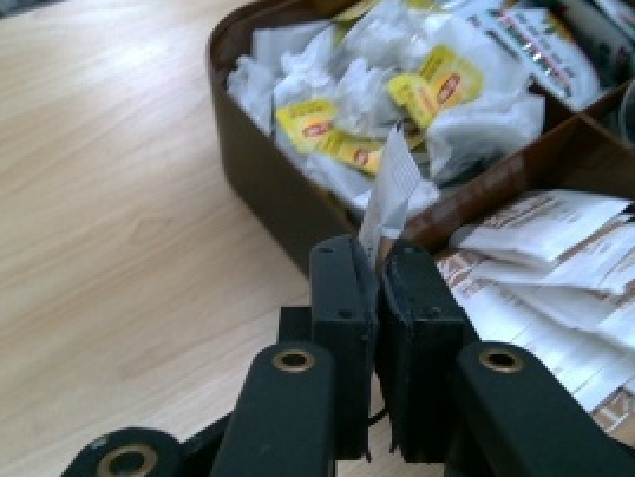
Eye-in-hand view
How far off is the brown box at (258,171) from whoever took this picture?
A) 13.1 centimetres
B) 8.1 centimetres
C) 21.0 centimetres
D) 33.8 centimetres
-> C
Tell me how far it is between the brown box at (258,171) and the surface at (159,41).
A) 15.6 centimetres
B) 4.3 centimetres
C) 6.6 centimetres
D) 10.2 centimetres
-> A
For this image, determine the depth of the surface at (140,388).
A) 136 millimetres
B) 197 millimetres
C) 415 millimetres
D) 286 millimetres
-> B
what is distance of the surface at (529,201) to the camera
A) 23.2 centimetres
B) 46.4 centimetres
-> A
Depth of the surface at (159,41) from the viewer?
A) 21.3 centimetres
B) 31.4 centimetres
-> B
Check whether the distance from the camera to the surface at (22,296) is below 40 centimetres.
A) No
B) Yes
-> B
